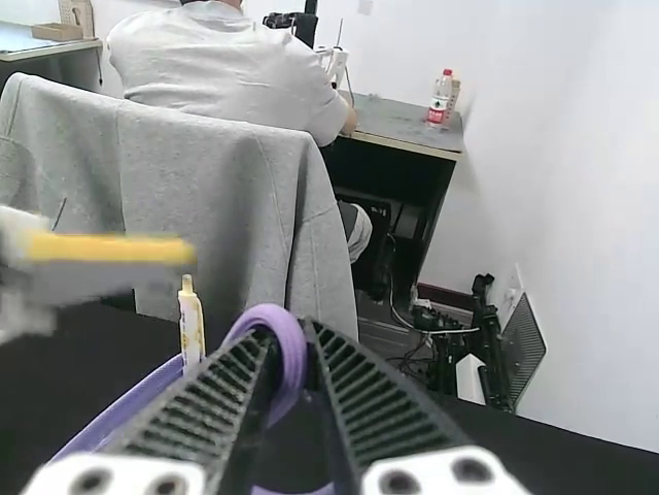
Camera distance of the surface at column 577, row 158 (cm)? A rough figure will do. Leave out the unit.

131

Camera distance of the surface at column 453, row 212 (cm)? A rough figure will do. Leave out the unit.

176

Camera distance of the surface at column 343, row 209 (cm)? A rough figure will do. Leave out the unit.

115

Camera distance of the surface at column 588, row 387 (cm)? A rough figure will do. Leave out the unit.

98

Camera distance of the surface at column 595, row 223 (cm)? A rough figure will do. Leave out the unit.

112

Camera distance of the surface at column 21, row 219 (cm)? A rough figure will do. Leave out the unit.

15

